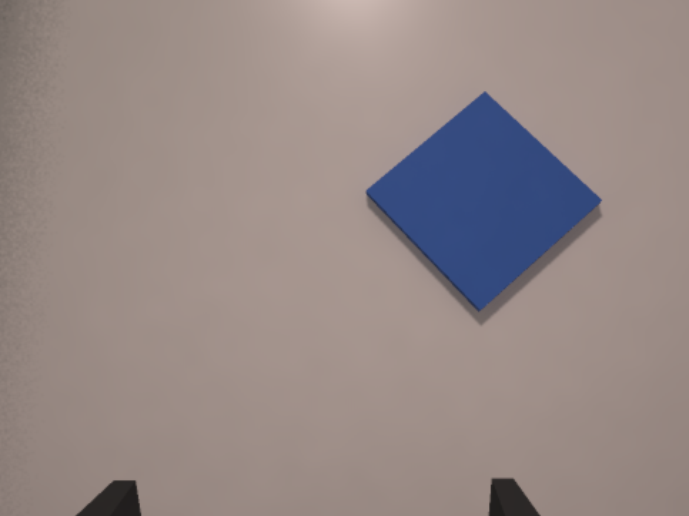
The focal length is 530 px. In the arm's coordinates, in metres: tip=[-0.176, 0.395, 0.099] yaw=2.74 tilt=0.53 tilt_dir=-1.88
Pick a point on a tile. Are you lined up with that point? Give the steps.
Tile: pixel (482, 200)
Where the gripper would land: (354, 464)
Gap right in the image ≈ 0.044 m
Gap up in the image ≈ 0.086 m
Image right, in the arm's axes = (cos(yaw), sin(yaw)) = (cos(2.74), sin(2.74)) = (-0.920, 0.391)
Image up, in the arm's axes = (-sin(yaw), cos(yaw)) = (-0.391, -0.920)
Move = gap right * image right + gap up * image up = 0.044 * (-0.920, 0.391) + 0.086 * (-0.391, -0.920) = (-0.074, -0.062) m
New position = tip + move = (-0.176, 0.395) + (-0.074, -0.062) = (-0.250, 0.333) m
Distance to move = sqrt((-0.074)^2 + (-0.062)^2) = 0.097 m
Lined up (within 0.02 m)? 0.097 >= 0.02, so no
